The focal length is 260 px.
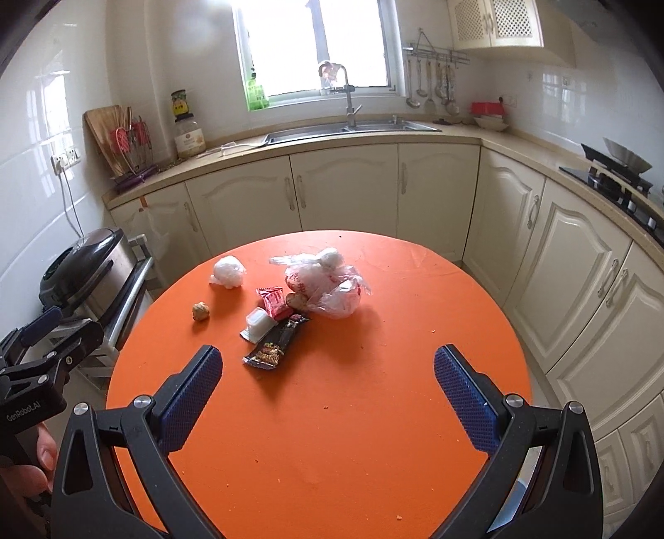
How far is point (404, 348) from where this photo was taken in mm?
280

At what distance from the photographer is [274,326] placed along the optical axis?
32.5 cm

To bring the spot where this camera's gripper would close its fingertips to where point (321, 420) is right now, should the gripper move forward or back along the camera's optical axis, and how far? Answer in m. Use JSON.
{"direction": "forward", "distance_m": 0.096}

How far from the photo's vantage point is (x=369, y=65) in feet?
3.905

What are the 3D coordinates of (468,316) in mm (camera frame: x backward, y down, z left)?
(-296, 58, -187)

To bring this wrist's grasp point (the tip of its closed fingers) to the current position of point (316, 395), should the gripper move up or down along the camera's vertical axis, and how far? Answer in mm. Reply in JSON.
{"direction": "down", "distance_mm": 93}

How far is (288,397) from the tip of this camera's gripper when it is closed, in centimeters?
15.9

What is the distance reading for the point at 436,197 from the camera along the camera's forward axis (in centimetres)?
106.6

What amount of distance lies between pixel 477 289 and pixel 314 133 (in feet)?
3.183

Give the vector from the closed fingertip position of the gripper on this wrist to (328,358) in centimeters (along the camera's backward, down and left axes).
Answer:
(-15.4, 6.2, -0.1)

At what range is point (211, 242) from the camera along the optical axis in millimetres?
1039

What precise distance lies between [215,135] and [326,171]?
799 mm

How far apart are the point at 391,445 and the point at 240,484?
0.499 feet

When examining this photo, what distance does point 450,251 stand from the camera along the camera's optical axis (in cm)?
128.1

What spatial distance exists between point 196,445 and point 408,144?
1.099 meters

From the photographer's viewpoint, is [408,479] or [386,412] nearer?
[408,479]

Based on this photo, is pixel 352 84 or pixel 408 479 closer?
pixel 408 479

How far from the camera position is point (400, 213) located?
43.13 inches

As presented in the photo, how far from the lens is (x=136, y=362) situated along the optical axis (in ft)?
0.949

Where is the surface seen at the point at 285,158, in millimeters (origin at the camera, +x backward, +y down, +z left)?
(-881, -427, 152)

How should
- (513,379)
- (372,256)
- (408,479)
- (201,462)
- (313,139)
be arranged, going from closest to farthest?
(408,479), (201,462), (513,379), (372,256), (313,139)

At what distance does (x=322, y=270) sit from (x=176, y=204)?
0.894m

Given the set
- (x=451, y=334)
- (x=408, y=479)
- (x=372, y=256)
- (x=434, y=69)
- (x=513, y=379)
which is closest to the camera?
(x=408, y=479)

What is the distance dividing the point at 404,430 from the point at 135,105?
1673mm

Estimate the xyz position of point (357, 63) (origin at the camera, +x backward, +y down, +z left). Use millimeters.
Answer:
(-1175, -1289, -191)

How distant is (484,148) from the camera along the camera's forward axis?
2.958ft

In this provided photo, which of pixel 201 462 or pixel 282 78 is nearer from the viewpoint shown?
pixel 201 462
